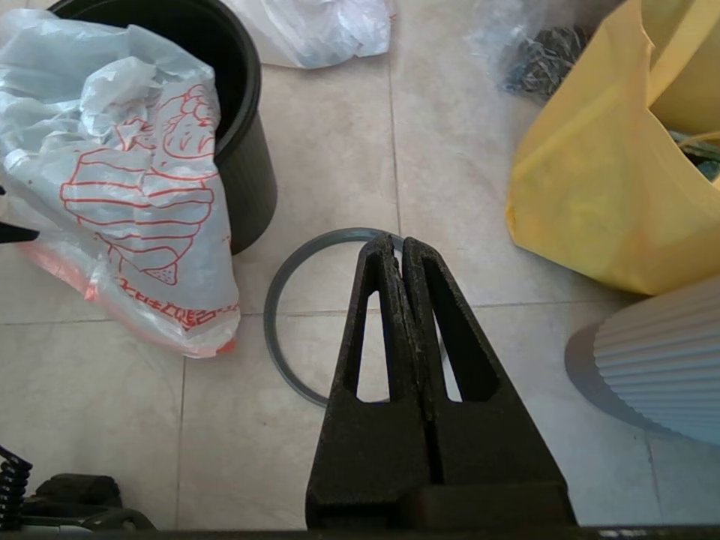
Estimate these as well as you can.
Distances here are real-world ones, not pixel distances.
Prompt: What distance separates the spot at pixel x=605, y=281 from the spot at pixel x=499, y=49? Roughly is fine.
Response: Around 40 centimeters

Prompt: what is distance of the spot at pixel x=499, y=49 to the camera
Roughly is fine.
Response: Around 74 centimeters

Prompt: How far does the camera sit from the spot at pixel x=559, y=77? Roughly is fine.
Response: Around 70 centimeters

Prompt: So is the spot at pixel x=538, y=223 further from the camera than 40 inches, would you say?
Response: No

